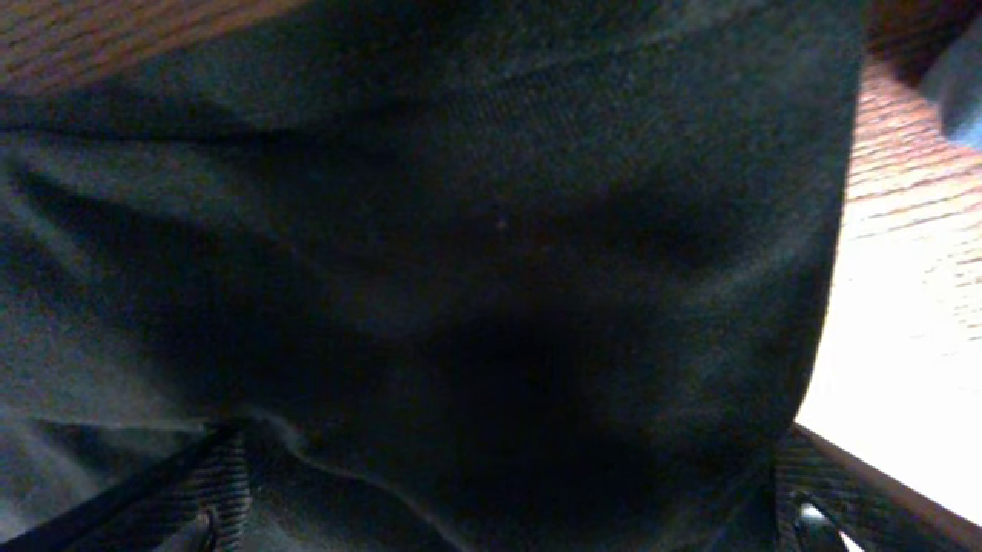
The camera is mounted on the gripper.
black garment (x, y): <459, 262>
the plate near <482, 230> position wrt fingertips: can't see any plate
